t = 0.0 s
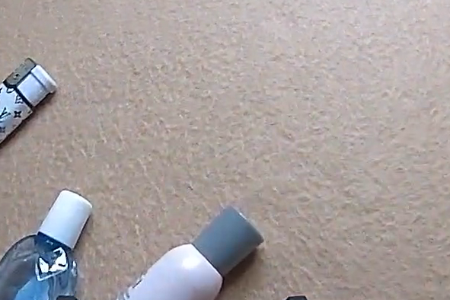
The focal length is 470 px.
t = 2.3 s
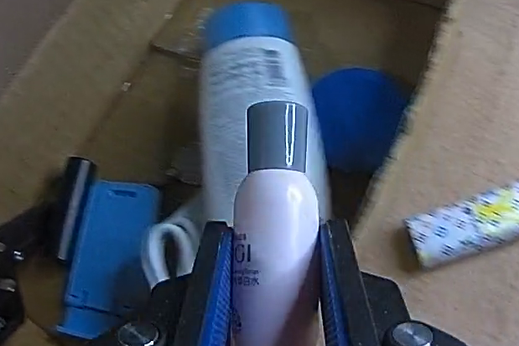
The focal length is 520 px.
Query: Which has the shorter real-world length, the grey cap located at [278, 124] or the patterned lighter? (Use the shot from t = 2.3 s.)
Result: grey cap
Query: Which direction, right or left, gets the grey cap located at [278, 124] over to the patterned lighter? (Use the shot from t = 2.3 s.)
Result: right
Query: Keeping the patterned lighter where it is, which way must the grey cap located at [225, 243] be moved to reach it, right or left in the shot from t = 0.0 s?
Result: left
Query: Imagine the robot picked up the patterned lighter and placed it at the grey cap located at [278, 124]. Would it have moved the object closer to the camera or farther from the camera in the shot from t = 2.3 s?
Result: closer
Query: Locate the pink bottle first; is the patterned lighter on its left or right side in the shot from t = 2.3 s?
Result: right
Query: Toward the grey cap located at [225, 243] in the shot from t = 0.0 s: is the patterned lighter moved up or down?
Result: down
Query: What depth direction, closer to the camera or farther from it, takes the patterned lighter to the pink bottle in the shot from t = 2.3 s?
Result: closer
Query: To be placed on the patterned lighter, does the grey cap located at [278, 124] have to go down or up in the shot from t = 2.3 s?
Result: down
